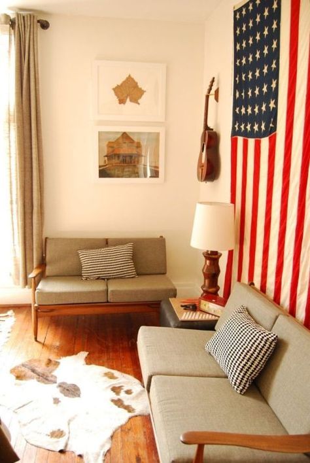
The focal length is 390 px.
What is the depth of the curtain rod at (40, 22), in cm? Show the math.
Endpoints: (9, 23), (49, 24)
True span ~ 37.9 cm
Apparent span = sqrt((49 - 9)**2 + (24 - 23)**2) = 40 px
Distance = focal length * true span / apparent span = 390 * 37.9 / 40 = 369.5 cm
